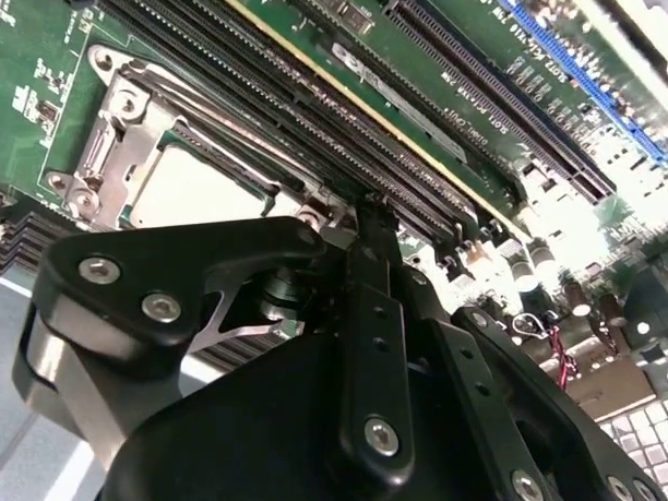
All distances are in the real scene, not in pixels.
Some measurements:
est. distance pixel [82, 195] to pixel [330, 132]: 95 millimeters.
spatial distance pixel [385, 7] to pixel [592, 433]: 108 millimeters.
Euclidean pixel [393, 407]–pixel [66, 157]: 150 millimeters.
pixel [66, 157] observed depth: 156 millimeters.
